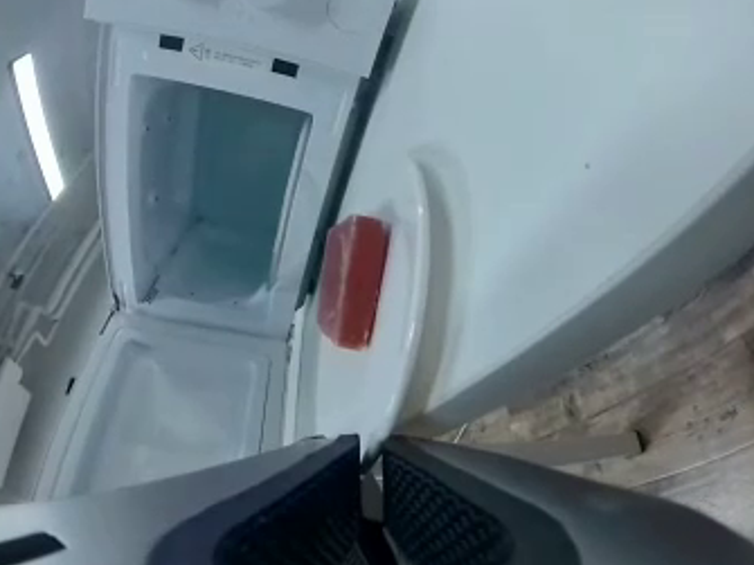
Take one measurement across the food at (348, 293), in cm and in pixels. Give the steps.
Actual span ≈ 6.5 cm
Edges: (339, 345), (362, 217)
Span in pixels = √((362 - 339)² + (345 - 217)²) = 130 px
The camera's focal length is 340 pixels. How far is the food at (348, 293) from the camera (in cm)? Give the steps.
Distance = focal length × actual span / span in pixels = 340 × 6.5 / 130 = 17.0 cm
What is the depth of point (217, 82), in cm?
26.1
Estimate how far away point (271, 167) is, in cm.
55.8
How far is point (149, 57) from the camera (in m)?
0.237
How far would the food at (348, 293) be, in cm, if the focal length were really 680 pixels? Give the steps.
Distance = focal length × actual span / span in pixels = 680 × 6.5 / 130 = 34.0 cm
